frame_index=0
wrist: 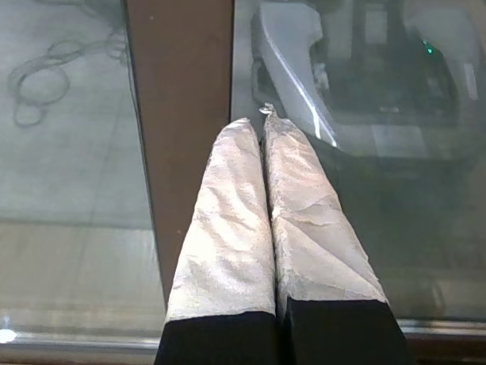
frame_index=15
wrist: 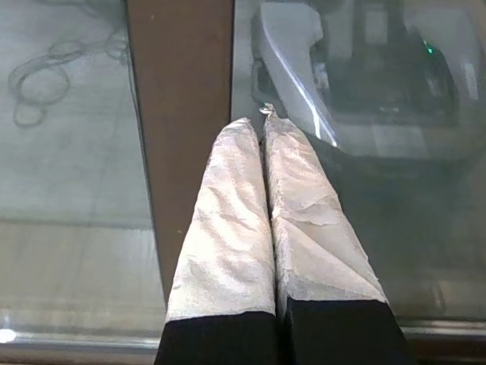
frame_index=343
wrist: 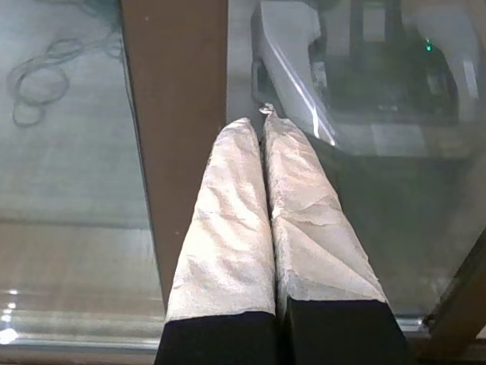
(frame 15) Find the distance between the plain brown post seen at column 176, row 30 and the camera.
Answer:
0.371 m
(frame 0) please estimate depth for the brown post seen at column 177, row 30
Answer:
0.372 m
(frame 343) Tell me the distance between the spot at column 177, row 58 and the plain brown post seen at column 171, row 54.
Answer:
0.006 m
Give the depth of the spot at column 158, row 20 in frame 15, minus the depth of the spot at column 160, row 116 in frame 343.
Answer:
-0.073 m
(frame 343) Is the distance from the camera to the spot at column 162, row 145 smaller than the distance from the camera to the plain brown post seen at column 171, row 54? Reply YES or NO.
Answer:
NO
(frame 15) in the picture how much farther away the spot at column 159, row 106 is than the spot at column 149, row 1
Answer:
0.076 m
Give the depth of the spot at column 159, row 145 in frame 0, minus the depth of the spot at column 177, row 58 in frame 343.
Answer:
0.073 m
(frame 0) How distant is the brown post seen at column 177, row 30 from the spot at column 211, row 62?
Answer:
0.039 m
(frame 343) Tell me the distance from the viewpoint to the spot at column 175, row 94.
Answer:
0.417 m
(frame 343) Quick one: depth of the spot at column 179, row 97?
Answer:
0.419 m
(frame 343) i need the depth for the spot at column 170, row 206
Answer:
0.534 m
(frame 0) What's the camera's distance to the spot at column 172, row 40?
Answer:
0.378 m
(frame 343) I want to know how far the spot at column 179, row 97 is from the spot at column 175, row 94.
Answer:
0.004 m
